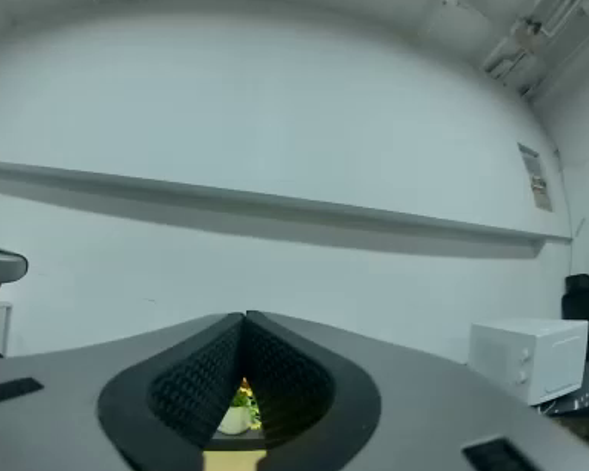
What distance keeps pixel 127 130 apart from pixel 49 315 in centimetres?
98.3

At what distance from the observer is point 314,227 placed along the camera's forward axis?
1.11 metres

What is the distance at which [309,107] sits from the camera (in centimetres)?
107.5

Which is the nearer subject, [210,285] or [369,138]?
[210,285]

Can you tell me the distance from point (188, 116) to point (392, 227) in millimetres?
1163

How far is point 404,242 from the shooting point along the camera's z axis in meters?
1.23

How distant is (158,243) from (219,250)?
0.28m

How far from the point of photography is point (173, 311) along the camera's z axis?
0.89 meters

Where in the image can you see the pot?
(242, 416)

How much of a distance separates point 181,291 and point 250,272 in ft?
1.01

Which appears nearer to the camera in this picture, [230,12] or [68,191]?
[68,191]

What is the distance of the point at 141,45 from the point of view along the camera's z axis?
91.7cm

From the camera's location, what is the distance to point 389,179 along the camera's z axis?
3.565ft

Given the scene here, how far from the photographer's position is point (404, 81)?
1.33 meters

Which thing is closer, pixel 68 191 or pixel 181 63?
pixel 68 191

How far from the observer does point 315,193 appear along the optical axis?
969 mm

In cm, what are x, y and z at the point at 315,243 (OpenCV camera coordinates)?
(10.0, 4.0, 109.9)

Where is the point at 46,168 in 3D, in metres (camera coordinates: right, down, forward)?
(-1.174, -0.278, 0.690)
